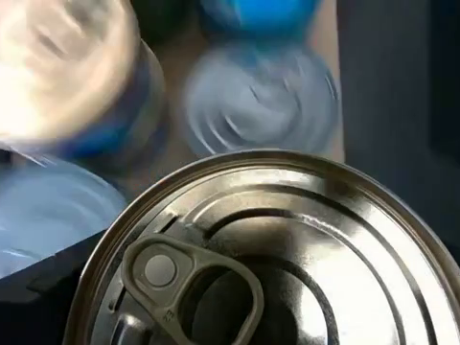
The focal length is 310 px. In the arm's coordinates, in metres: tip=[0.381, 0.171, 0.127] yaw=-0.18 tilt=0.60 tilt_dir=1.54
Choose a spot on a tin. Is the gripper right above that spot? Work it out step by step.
Tin: pixel (273, 259)
Going straight down, the gripper lands at: (256, 229)
Gap right in the picture ≈ 0.005 m
Gap up in the picture ≈ -0.009 m
Picture right, in the arm's axes = (cos(yaw), sin(yaw)) = (cos(-0.18), sin(-0.18)) = (0.984, -0.179)
Picture up, in the arm's axes = (-sin(yaw), cos(yaw)) = (0.179, 0.984)
Move = gap right × picture right + gap up × picture up = 0.005 × (0.984, -0.179) + (-0.009) × (0.179, 0.984) = (0.003, -0.010) m
Goal = tip + move = (0.381, 0.171) + (0.003, -0.010) = (0.384, 0.161) m
Distance to move = √(0.003² + (-0.010)²) = 0.010 m
Lined up (within 0.02 m)? 0.010 < 0.02, so yes
